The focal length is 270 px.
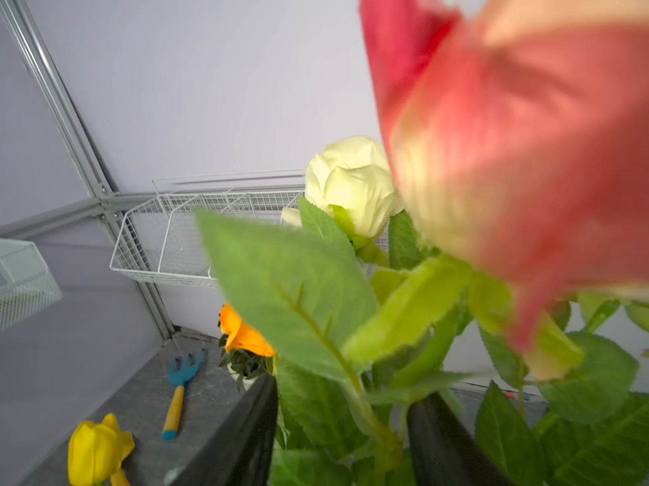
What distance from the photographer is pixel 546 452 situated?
0.129m

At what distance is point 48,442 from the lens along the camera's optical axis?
23.78 inches

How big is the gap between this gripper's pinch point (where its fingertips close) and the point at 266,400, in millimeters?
27

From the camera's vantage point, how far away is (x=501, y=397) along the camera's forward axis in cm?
14.5

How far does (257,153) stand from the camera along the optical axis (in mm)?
491

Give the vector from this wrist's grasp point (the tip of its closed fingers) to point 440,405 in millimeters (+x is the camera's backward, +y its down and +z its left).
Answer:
(20, -5, -27)

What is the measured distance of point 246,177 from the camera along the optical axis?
1.710ft

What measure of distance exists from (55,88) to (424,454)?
864 mm

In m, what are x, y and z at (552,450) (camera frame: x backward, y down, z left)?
(-0.127, 0.093, -0.110)

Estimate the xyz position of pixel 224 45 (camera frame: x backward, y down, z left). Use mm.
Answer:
(-432, -292, 156)

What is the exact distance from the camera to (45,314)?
60.3cm

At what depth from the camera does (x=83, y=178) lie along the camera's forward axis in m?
0.658

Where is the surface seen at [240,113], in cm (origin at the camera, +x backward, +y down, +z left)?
(-47.1, -20.8, 14.2)

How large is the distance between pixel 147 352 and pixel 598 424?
93.6 cm

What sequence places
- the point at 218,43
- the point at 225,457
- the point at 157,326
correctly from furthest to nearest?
1. the point at 157,326
2. the point at 218,43
3. the point at 225,457

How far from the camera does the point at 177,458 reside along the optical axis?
1.707 feet

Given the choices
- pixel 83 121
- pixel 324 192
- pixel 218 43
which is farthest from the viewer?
pixel 83 121

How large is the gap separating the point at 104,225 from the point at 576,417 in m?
0.875

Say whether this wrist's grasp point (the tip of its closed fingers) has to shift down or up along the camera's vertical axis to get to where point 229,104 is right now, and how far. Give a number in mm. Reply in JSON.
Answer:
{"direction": "up", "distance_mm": 271}

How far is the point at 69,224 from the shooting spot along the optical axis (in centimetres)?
63.5

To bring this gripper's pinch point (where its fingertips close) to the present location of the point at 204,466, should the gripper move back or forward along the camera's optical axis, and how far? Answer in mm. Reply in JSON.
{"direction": "back", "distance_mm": 36}

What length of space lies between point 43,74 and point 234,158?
1.451ft

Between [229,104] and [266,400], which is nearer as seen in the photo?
[266,400]

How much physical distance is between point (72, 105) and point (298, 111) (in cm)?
54.5

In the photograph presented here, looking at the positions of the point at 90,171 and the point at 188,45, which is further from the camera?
the point at 90,171

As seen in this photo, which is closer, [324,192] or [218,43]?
[324,192]

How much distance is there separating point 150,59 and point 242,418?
2.035 ft
